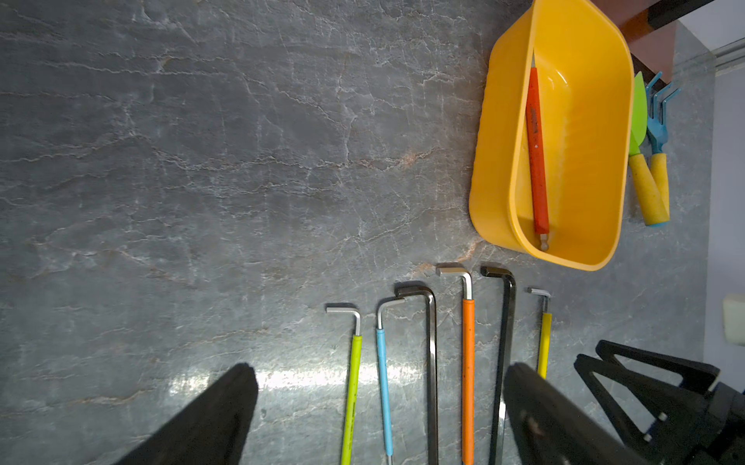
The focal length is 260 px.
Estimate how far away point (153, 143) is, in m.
0.176
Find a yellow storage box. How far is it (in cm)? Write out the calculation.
Pixel: (583, 59)
Opposite edges: (480, 121), (628, 140)
Apparent span = sqrt((628 - 480)**2 + (140 - 121)**2) = 149 px
Actual span ~ 16.2 cm
Depth = focal length * actual span / apparent span = 260 * 16.2 / 149 = 28.3 cm
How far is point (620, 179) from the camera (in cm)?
27.3
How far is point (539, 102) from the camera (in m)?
0.297
